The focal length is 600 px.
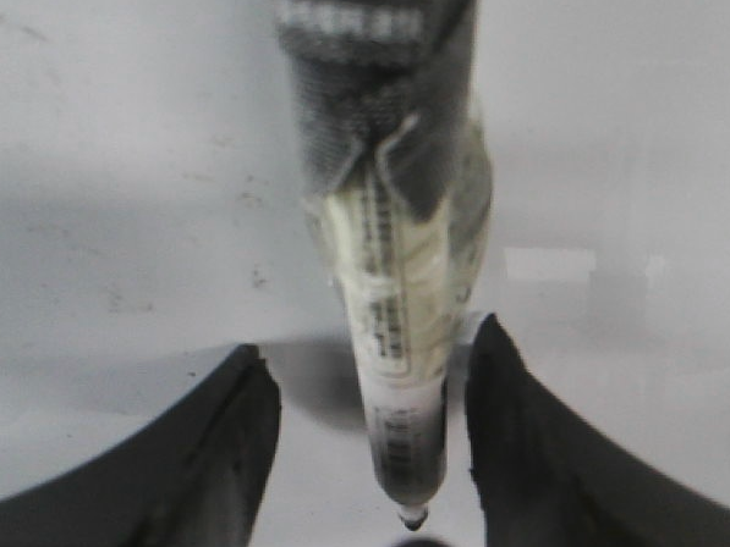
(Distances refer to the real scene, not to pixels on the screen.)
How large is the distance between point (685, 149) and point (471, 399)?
0.058m

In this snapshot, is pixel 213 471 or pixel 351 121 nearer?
pixel 351 121

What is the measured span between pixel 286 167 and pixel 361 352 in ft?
0.107

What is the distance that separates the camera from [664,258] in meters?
0.111

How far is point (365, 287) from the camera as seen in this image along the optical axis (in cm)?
8.2

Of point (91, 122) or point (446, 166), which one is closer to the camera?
point (446, 166)

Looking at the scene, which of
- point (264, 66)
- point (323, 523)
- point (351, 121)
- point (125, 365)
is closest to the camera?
point (351, 121)

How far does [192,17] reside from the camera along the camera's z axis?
84 mm

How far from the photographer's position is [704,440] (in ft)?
0.478

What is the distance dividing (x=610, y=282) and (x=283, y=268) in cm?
6.2

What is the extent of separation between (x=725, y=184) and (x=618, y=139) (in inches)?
0.87

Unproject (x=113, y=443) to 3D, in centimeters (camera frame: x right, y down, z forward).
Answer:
(-5.9, 4.0, 14.5)

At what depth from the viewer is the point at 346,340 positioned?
0.125m

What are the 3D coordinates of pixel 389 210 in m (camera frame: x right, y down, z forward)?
(0.003, -0.008, 0.072)

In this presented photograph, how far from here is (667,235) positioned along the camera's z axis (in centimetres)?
10.7

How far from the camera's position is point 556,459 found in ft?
0.268

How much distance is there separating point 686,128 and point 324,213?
61 millimetres

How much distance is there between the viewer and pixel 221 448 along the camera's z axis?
0.312ft

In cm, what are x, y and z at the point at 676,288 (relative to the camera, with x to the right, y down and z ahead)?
(6.0, 0.3, 11.5)

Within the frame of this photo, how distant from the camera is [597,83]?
90mm

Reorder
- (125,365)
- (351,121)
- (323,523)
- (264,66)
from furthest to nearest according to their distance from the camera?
(323,523) > (125,365) > (264,66) > (351,121)

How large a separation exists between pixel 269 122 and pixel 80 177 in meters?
0.033
